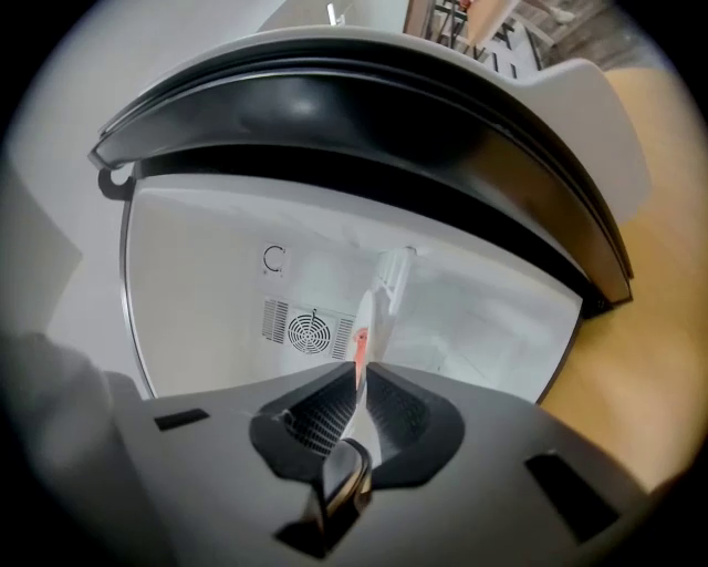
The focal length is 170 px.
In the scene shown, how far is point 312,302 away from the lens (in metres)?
0.29

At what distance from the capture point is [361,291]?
289 mm

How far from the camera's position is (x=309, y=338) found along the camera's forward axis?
0.962 feet

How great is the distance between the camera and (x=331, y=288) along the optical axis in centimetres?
28.6

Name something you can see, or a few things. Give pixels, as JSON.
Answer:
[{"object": "plate", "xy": [362, 322]}]

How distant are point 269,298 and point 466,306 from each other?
351 mm

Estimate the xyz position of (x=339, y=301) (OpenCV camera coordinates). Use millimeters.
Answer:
(-34, 36, 290)

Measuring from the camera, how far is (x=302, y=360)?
30.9cm

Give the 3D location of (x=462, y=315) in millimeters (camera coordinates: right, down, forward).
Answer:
(180, 58, 260)

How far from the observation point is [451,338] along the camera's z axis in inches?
10.71

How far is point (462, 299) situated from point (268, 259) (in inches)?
13.88

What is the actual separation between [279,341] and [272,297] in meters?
0.09

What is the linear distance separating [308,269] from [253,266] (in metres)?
0.10

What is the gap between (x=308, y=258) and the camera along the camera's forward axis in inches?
10.87

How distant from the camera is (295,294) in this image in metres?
0.29
